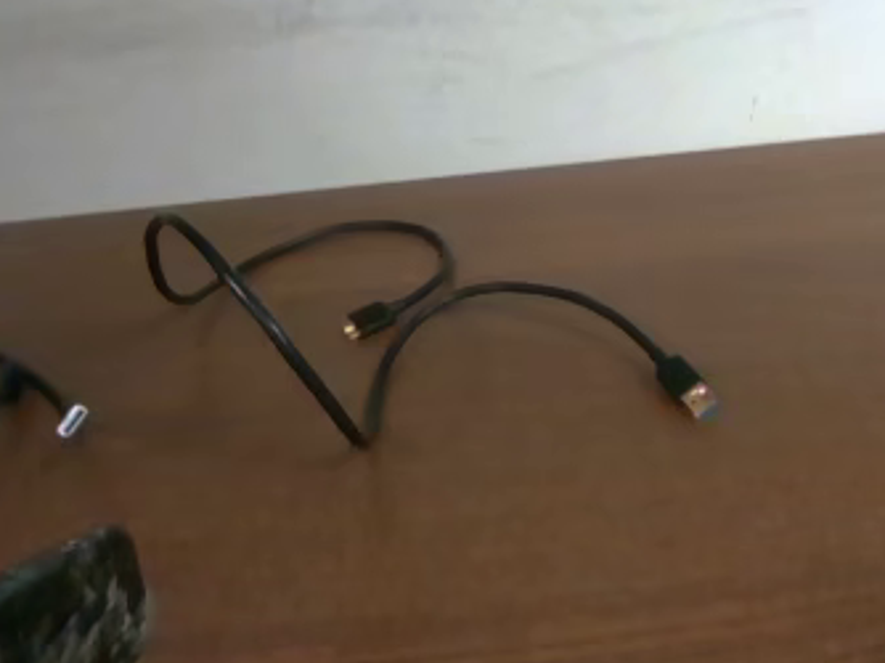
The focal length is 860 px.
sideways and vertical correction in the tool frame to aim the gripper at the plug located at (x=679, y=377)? Right: 48 millimetres / down: 139 millimetres
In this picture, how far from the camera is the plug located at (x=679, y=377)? 385 millimetres
